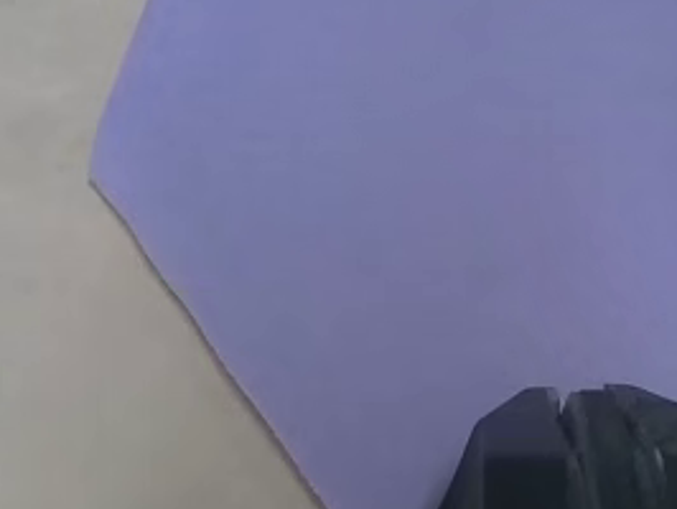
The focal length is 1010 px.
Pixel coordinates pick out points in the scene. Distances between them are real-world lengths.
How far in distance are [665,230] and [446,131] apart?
0.083 ft

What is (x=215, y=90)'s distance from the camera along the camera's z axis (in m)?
0.111

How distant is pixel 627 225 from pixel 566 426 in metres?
0.032

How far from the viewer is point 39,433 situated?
92 mm

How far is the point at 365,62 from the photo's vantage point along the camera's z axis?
11.2 cm

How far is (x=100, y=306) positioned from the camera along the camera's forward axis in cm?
9.8

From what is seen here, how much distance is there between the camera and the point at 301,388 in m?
0.093

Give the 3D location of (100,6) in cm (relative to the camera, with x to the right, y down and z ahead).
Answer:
(-2.5, -2.7, 11.7)

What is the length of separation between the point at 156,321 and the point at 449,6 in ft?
0.160

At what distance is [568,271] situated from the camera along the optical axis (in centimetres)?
9.9

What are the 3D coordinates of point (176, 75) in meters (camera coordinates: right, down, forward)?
(-0.017, -0.019, 0.112)

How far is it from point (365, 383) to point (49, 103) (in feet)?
0.148

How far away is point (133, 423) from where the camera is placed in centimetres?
9.3

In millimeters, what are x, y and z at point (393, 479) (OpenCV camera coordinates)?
(5, 20, 88)

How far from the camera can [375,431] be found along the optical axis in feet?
0.299

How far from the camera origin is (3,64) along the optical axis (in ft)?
0.372

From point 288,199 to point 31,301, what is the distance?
26 mm

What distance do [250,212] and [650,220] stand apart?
0.134 feet

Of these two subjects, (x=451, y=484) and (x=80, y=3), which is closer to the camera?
(x=451, y=484)
